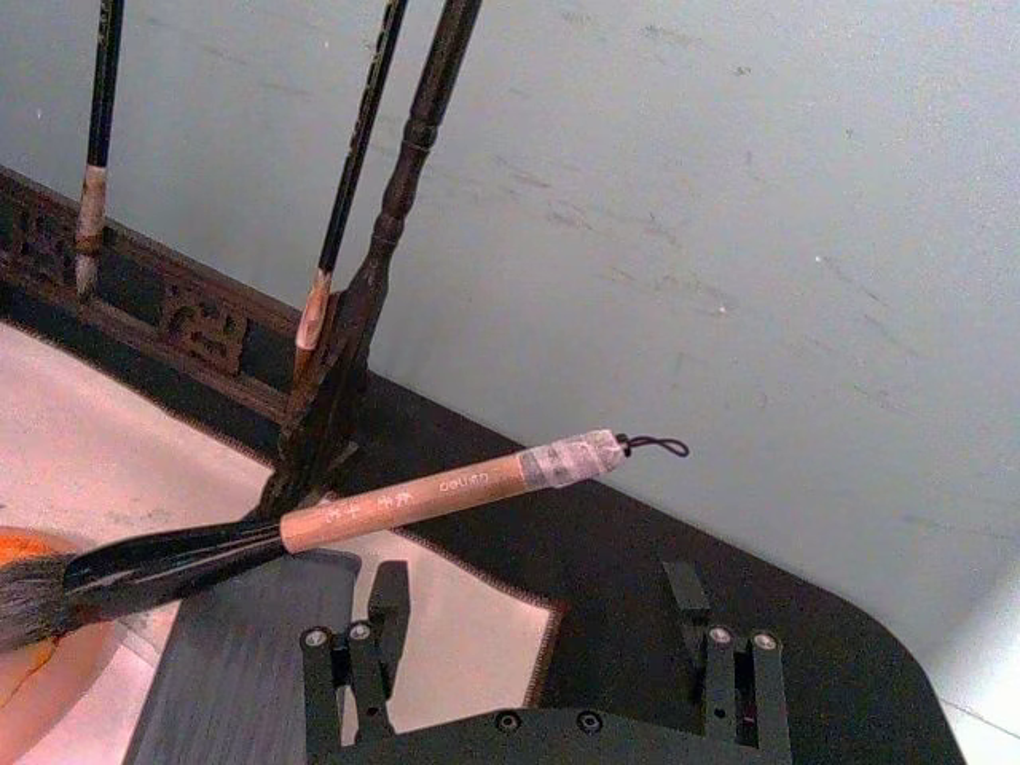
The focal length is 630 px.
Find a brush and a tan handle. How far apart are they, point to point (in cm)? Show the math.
Brush: at (51, 593), depth: about 20.5 cm
Tan handle: at (579, 458), depth: about 20.2 cm
Difference across the image: about 17.9 cm
Depth difference = 20.5 - 20.2 = 0.3 cm
Total distance = sqrt(difference across the image^2 + depth difference^2) = sqrt(17.9^2 + 0.3^2) = 17.9 cm
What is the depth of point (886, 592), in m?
0.454
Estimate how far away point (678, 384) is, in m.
0.442
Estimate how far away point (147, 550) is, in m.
0.213
